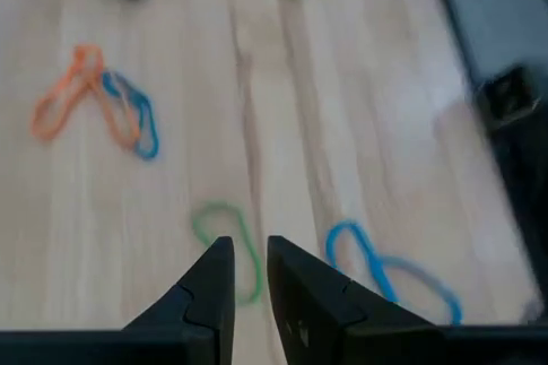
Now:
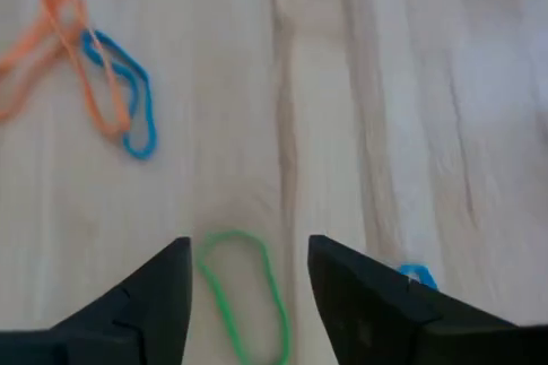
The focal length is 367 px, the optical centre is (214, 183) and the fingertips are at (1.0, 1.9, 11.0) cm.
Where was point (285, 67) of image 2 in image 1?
[247, 89]
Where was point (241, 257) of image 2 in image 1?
[224, 221]
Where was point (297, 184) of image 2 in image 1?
[261, 170]
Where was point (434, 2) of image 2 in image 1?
[352, 38]
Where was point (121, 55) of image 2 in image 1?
[131, 88]
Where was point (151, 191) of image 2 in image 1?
[158, 181]
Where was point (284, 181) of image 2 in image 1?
[251, 169]
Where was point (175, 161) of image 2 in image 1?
[173, 159]
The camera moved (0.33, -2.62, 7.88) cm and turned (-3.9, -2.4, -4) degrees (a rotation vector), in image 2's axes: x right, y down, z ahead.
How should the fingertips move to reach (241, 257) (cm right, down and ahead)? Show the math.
Match in image 1: (224, 221)
Lens distortion: small
Without the rotation = (224, 221) rotated by (3.9, 2.4, 4) degrees = (238, 197)
Parallax in y = 197 − 257 = -60 px
Pixels from centre = 197 − 183 = 14 px
Depth = (focal length × move down − pixels from centre × move ahead) ÷ parallax = (367 × (-2.62) − 14 × 7.88) ÷ (-60) = (-961.54 − 110.32) ÷ (-60) = -1071.86 ÷ (-60) = 17.9 cm
Right of the camera = (x − centre x) × depth ÷ focal length = (241 − 214) × 17.9 ÷ 367 = 1.3 cm
Down from the camera = (y − centre y) × depth ÷ focal length = (257 − 183) × 17.9 ÷ 367 = 3.6 cm
From the fingertips = (right, down, depth) − fingertips = (1.3, 3.6, 17.9) − (1.0, 1.9, 11.0) = (0.3, 1.7, 6.9) cm
Between the fingers? no
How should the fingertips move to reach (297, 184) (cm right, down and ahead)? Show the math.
Match in image 1: (261, 170)
Lens distortion: small
Without the rotation = (261, 170) rotated by (3.9, 2.4, 4) degrees = (279, 149)
Parallax in y = 149 − 184 = -35 px
Pixels from centre = 149 − 183 = -34 px
Depth = (focal length × move down − pixels from centre × move ahead) ÷ parallax = (367 × (-2.62) − (-34) × 7.88) ÷ (-35) = (-961.54 − (-267.92)) ÷ (-35) = -693.62 ÷ (-35) = 19.8 cm
Right of the camera = (x − centre x) × depth ÷ focal length = (297 − 214) × 19.8 ÷ 367 = 4.5 cm
Down from the camera = (y − centre y) × depth ÷ focal length = (184 − 183) × 19.8 ÷ 367 = 0.1 cm
From the fingertips = (right, down, depth) − fingertips = (4.5, 0.1, 19.8) − (1.0, 1.9, 11.0) = (3.5, -1.8, 8.8) cm
Between the fingers? no
